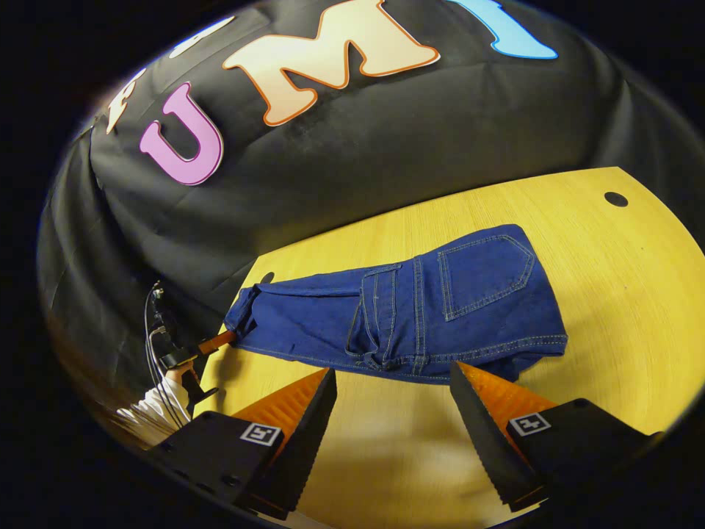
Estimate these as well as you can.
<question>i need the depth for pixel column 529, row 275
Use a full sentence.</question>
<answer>Pixel column 529, row 275 lies at roughly 20.5 cm from the camera.</answer>
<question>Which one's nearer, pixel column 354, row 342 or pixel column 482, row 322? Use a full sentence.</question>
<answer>Of pixel column 354, row 342 and pixel column 482, row 322, the lower depth value goes to pixel column 482, row 322.</answer>
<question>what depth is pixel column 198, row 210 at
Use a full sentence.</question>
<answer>The camera is separated from pixel column 198, row 210 by 61.2 cm.</answer>
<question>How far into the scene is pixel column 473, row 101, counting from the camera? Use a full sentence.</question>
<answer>In this image, the depth of pixel column 473, row 101 is roughly 30.9 cm.</answer>
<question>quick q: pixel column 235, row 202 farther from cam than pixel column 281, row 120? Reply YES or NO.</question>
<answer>YES</answer>
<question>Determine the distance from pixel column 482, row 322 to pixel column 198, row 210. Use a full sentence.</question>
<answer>The direct distance between pixel column 482, row 322 and pixel column 198, row 210 works out to 78.9 cm.</answer>
